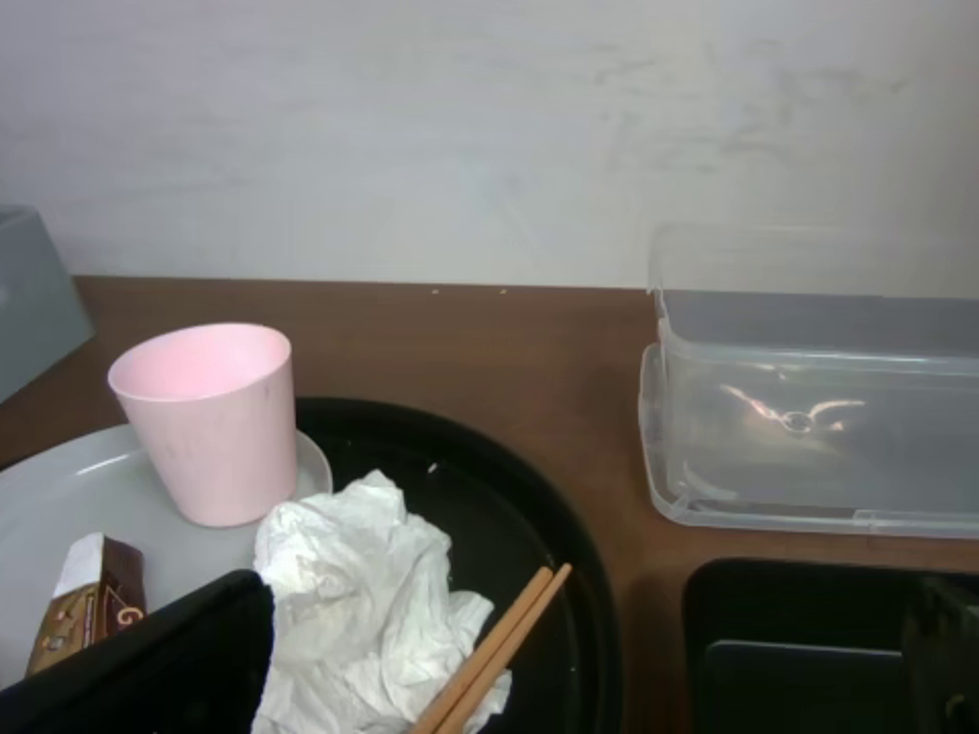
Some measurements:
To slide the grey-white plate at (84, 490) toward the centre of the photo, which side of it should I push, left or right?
left
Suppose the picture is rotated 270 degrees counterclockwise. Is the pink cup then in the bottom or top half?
top
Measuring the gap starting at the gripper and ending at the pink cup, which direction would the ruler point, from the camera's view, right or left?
left
